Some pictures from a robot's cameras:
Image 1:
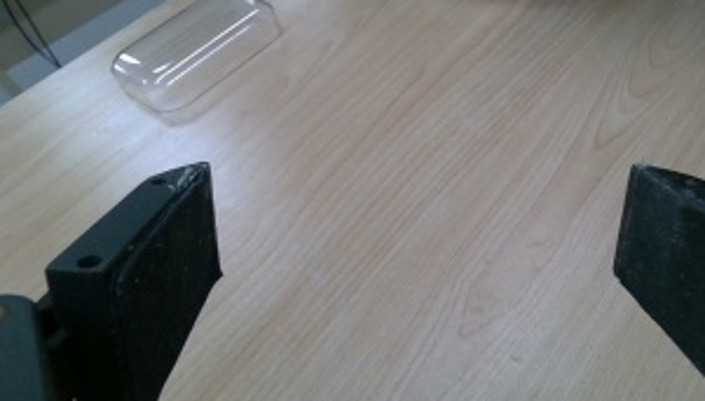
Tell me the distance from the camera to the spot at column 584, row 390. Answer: 0.195 meters
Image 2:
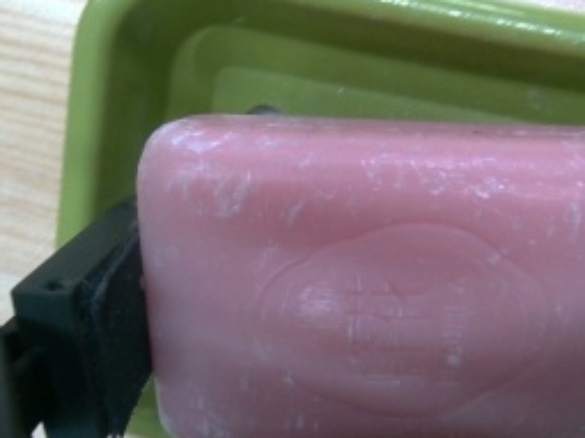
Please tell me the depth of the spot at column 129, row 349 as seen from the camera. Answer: 0.073 meters
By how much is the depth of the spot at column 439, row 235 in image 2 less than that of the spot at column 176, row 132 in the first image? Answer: 0.316 meters
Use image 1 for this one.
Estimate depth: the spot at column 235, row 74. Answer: 0.410 meters
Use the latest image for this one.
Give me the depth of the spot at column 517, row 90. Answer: 0.097 meters
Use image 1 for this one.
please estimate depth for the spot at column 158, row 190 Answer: 0.087 meters
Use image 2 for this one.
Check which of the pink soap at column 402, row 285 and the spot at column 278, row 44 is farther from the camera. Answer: the spot at column 278, row 44
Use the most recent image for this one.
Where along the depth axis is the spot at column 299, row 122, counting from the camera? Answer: 0.070 meters
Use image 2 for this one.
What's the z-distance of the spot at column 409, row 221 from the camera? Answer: 0.063 meters
